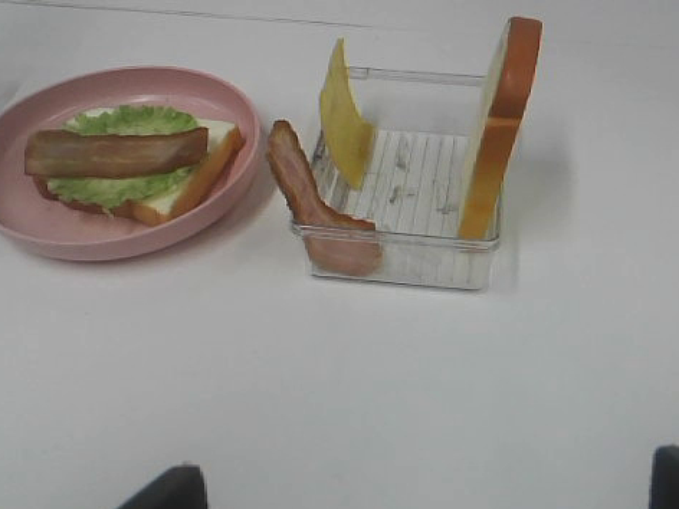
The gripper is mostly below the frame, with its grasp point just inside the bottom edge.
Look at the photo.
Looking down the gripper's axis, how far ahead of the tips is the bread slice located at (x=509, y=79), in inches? 12.8 in
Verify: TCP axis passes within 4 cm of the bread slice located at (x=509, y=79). no
